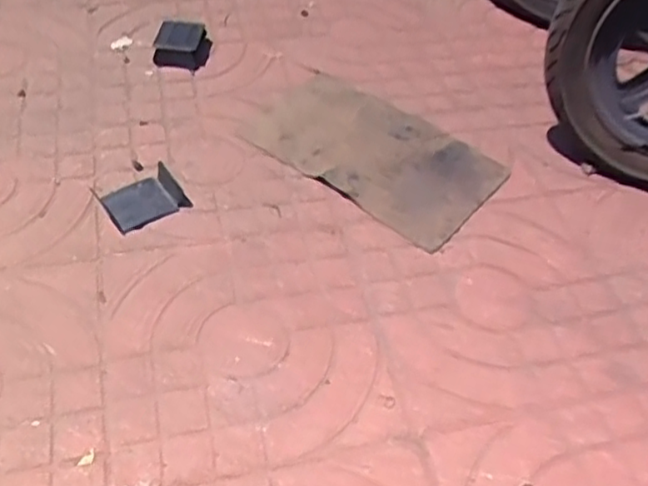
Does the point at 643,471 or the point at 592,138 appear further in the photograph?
the point at 592,138

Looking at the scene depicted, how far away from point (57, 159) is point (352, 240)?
0.41m

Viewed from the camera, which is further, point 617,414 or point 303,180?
point 303,180

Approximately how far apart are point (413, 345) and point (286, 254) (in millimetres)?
189

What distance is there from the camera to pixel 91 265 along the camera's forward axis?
0.79m

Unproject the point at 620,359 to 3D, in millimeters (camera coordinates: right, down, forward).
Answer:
(338, 133, 763)

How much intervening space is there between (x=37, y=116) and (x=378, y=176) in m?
0.49

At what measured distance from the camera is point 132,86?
1013 millimetres

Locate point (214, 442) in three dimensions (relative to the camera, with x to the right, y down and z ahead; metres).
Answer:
(-0.106, 0.193, 0.647)

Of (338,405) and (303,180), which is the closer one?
(338,405)

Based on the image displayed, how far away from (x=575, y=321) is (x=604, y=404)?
112 mm

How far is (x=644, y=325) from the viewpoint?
804 millimetres

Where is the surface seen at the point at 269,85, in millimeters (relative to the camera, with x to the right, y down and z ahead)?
(-82, -238, 1009)

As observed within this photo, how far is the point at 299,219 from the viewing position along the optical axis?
2.793ft

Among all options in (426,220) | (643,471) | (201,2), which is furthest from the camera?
(201,2)

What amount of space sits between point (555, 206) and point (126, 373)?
2.011 ft

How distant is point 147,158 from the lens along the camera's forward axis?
2.957 feet

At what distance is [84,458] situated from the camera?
63.1 centimetres

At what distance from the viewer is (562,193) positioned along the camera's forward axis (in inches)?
37.93

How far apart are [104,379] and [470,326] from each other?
0.40 m

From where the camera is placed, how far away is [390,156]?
3.059 ft

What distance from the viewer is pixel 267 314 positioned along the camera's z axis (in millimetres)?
755

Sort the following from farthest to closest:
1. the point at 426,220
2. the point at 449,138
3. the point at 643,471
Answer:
the point at 449,138, the point at 426,220, the point at 643,471
